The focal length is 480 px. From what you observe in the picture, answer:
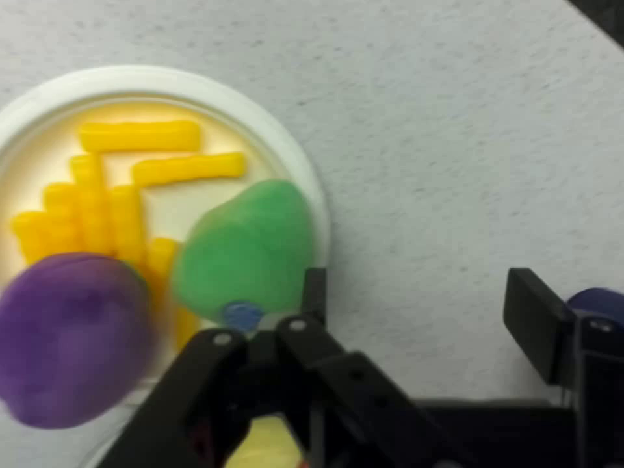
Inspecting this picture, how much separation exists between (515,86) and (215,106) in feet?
0.519

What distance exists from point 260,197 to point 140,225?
2.66 inches

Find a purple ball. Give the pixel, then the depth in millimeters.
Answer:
(66, 342), 188 millimeters

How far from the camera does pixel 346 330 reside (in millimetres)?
293

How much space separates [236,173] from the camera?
236 mm

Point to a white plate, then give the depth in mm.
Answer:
(130, 78), 208 mm

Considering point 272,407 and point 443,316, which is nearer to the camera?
point 272,407

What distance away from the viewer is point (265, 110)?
23.7 centimetres

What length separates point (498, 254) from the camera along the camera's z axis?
0.952 feet

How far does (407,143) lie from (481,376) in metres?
0.174

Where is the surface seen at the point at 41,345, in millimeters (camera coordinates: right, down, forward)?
(-103, 43, 185)

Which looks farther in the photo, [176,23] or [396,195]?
[396,195]

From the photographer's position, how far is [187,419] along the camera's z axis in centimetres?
9.1

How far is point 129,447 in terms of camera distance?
3.31 inches

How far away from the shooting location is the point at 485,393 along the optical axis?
33.0cm

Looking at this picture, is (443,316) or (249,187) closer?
(249,187)

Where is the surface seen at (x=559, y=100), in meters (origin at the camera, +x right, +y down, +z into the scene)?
(0.136, -0.074, 0.259)

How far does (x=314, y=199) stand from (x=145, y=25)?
0.110 m

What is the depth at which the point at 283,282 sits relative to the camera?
0.191 m
